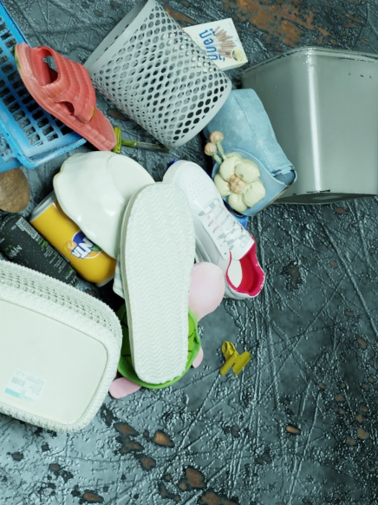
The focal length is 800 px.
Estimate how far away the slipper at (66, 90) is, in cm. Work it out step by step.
Edges: (15, 58), (115, 133)
Actual span across the view ~ 17.7 cm
Span in pixels = sqrt((115 - 15)**2 + (133 - 58)**2) = 125 px
Distance = focal length * actual span / span in pixels = 800 * 17.7 / 125 = 113.3 cm
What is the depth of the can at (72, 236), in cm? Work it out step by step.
Edges: (37, 204), (109, 281)
Actual span across the view ~ 14.9 cm
Span in pixels = sqrt((109 - 37)**2 + (281 - 204)**2) = 105 px
Distance = focal length * actual span / span in pixels = 800 * 14.9 / 105 = 113.5 cm
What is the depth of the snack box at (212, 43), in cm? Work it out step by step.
Edges: (206, 22), (226, 70)
Actual span across the view ~ 8.7 cm
Span in pixels = sqrt((226 - 206)**2 + (70 - 22)**2) = 52 px
Distance = focal length * actual span / span in pixels = 800 * 8.7 / 52 = 133.8 cm
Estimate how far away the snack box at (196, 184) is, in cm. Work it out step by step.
Edges: (165, 171), (248, 218)
Actual span across the view ~ 15.1 cm
Span in pixels = sqrt((248 - 165)**2 + (218 - 171)**2) = 95 px
Distance = focal length * actual span / span in pixels = 800 * 15.1 / 95 = 127.2 cm
